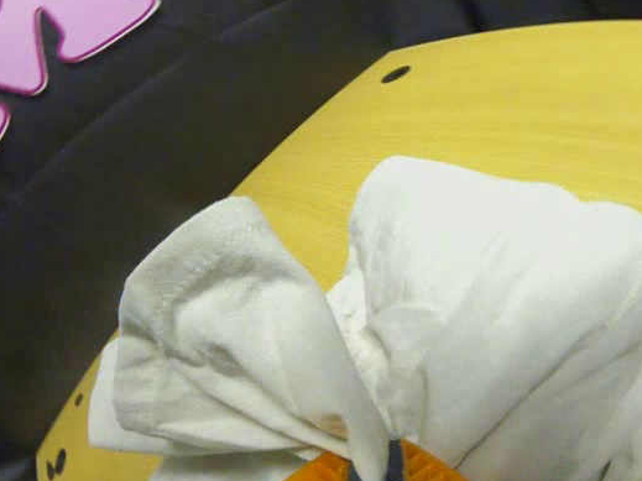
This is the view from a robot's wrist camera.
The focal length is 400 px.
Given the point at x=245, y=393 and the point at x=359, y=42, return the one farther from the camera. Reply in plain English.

My answer is the point at x=359, y=42.

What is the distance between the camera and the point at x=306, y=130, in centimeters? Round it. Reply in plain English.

64 cm from the camera.

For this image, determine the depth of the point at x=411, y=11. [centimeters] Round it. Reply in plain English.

71 cm.

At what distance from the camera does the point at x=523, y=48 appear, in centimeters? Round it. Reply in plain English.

The depth is 44 cm.

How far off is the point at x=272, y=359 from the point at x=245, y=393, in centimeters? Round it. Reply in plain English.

About 2 cm.

